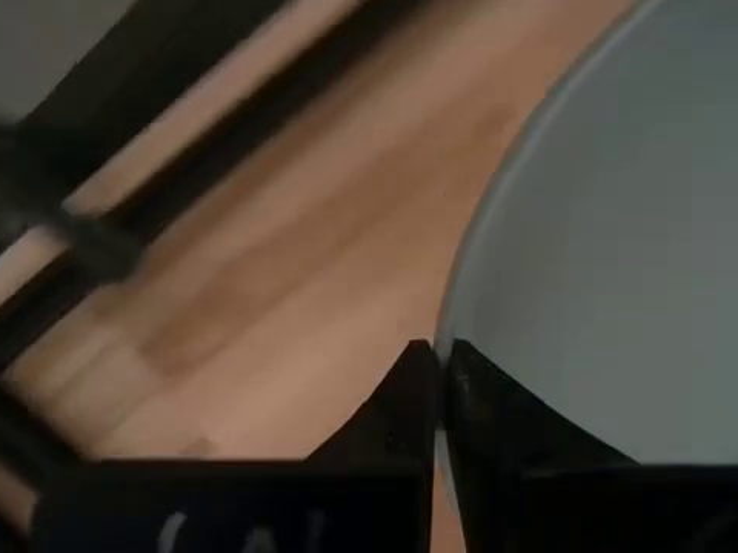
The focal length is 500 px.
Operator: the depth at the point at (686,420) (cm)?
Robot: Roughly 13.4 centimeters.
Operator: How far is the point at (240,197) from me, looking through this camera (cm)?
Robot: Roughly 24.4 centimeters.
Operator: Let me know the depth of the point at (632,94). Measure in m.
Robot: Roughly 0.108 meters.
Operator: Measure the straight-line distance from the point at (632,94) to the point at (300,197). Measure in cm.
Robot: Roughly 16.5 centimeters.
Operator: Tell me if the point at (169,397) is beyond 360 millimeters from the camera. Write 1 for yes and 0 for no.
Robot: 0
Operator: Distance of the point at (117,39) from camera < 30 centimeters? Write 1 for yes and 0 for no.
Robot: 1
